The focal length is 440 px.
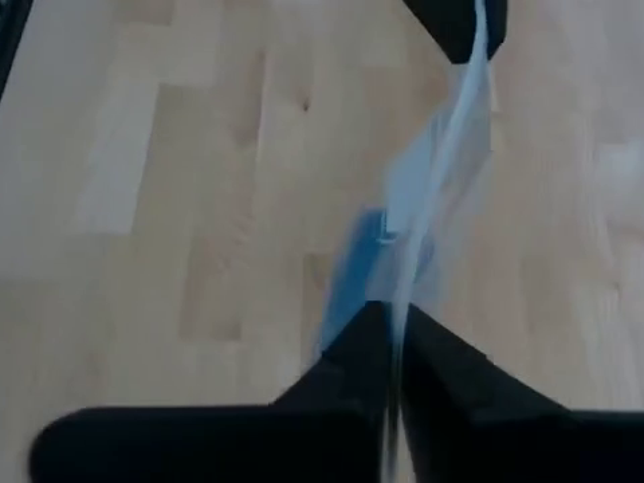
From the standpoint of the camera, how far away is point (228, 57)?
0.392m

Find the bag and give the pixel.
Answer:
(413,262)

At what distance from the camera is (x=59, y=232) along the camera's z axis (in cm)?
32.7

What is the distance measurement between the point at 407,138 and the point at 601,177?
0.597 feet

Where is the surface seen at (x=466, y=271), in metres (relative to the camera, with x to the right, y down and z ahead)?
(0.114, 0.024, 0.338)

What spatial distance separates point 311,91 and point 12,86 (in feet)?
0.801

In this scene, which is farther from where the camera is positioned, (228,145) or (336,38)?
(336,38)

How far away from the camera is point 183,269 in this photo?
32.4 cm

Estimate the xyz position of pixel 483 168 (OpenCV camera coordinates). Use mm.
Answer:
(141, -64, 372)

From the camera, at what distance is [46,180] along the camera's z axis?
0.341 meters

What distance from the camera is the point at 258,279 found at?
32.5 centimetres

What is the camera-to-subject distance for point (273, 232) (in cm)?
33.8

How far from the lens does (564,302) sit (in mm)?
335

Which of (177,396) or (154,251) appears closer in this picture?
(177,396)

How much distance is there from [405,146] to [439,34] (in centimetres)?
26.3

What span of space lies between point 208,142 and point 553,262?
30.0 cm

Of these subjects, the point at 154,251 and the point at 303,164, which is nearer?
the point at 154,251

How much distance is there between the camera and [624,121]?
0.402 meters
